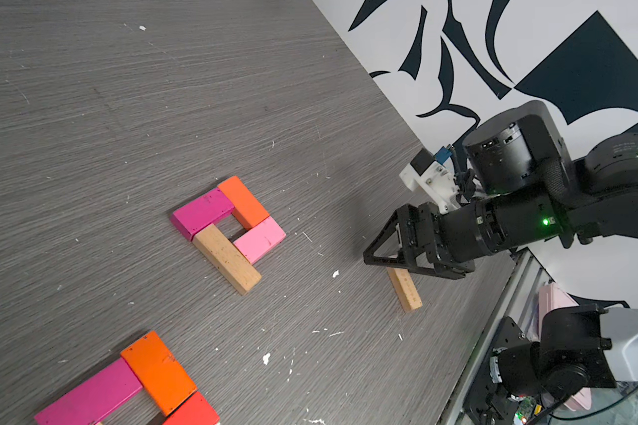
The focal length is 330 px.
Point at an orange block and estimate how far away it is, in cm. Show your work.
Position in the image: (160, 373)
Endpoints: (137, 340), (182, 402)
Apparent span = sqrt((182 - 137)^2 + (402 - 340)^2) = 77 px
Actual span: about 6.0 cm
Depth = focal length * actual span / apparent span = 330 * 6.0 / 77 = 25.7 cm
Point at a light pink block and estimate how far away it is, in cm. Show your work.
Position in the image: (266, 234)
Endpoints: (242, 254), (278, 224)
Apparent span = sqrt((278 - 242)^2 + (254 - 224)^2) = 47 px
Actual span: about 5.6 cm
Depth = focal length * actual span / apparent span = 330 * 5.6 / 47 = 39.3 cm
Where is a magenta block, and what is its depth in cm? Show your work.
Position in the image: (107, 390)
Endpoints: (77, 386), (100, 420)
Apparent span = sqrt((100 - 77)^2 + (420 - 386)^2) = 41 px
Actual span: about 2.8 cm
Depth = focal length * actual span / apparent span = 330 * 2.8 / 41 = 22.5 cm
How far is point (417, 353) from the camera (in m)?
0.43
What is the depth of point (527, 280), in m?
0.64
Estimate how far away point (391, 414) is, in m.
0.38
